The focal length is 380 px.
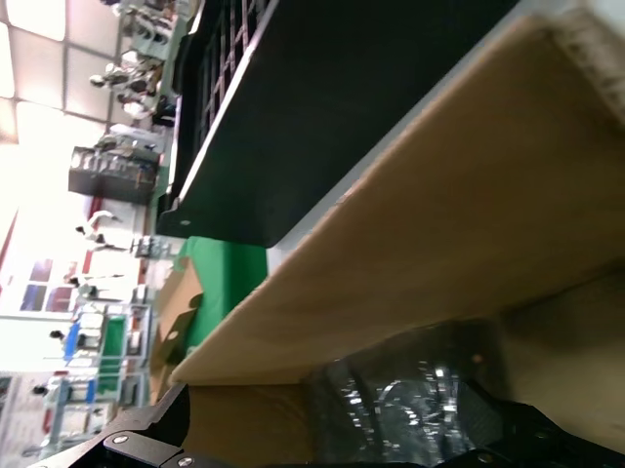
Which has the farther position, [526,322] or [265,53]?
[265,53]

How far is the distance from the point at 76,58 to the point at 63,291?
3229 mm

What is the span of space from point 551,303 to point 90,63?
259.06 inches

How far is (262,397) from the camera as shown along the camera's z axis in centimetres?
31.1

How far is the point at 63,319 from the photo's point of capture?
4.759 metres

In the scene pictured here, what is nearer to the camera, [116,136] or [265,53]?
[265,53]

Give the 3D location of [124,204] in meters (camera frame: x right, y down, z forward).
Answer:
(-2.916, -0.443, 5.997)

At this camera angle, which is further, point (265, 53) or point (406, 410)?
point (265, 53)

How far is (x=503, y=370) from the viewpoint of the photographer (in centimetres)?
22.1

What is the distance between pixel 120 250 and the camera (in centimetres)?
545.4

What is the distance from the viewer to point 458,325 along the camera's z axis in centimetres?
23.1

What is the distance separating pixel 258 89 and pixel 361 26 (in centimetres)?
9.2

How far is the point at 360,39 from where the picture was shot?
0.898 ft

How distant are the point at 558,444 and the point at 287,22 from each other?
26.9 cm

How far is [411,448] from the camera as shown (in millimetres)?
233

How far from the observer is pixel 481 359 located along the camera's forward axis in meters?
0.223

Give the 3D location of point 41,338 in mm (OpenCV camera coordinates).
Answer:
(-3237, 1286, 4569)
